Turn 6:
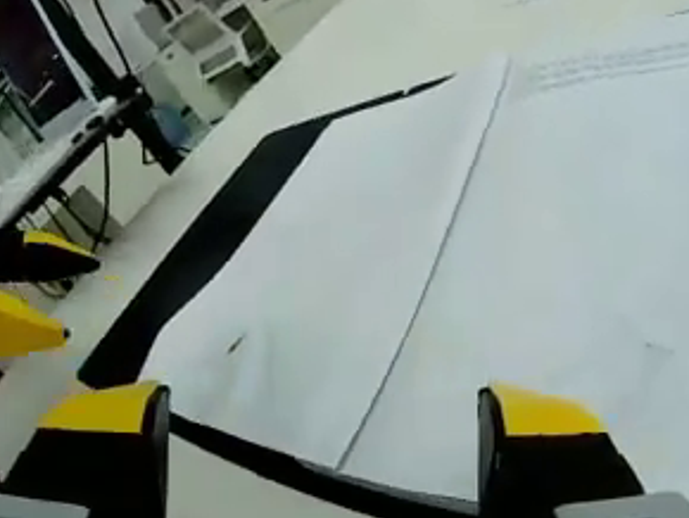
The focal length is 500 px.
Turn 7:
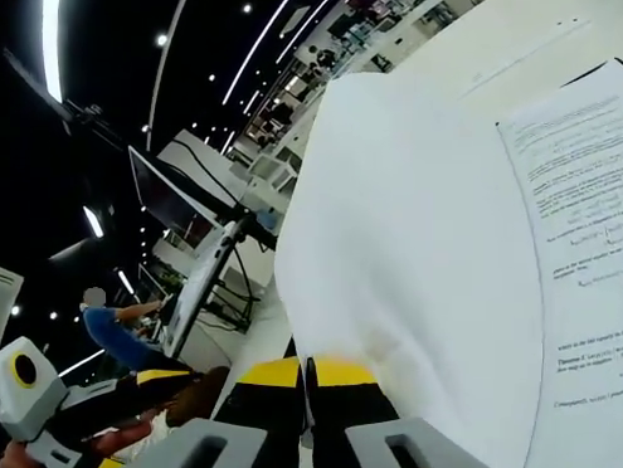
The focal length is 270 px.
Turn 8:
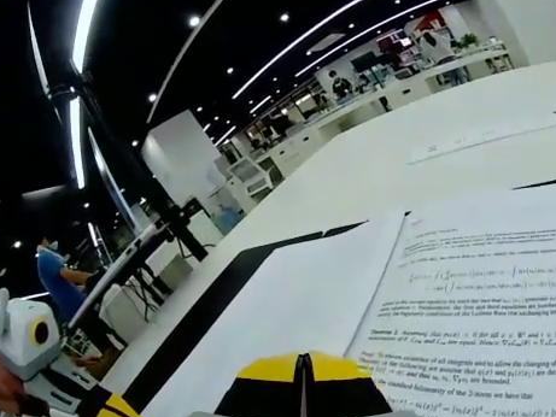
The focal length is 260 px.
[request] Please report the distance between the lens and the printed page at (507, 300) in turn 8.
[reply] about 0.075 m
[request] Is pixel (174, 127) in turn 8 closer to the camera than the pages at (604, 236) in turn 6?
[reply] no
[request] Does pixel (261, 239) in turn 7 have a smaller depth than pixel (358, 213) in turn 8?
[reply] no
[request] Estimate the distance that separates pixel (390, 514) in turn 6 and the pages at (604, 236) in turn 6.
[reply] about 0.131 m
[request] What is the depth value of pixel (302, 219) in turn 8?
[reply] about 0.372 m
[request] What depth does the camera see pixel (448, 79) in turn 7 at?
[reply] about 0.387 m
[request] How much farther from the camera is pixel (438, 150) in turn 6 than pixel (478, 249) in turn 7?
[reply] 0.141 m
